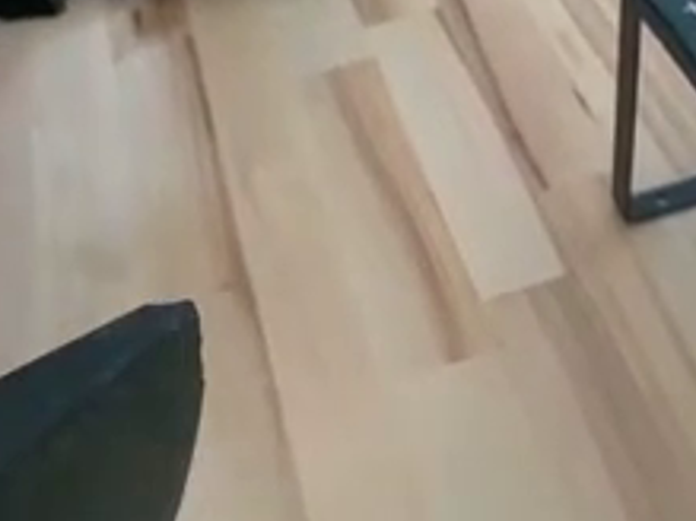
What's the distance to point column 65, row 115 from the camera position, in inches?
22.4 in.
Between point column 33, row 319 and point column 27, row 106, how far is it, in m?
Approximately 0.150 m.
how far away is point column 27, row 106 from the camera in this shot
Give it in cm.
Point column 27, row 106 sits about 57.9 cm away.
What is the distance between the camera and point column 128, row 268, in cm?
Maybe 49.4 cm.
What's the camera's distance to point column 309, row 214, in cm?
About 49.9 cm.
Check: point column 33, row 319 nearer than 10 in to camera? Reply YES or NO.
NO
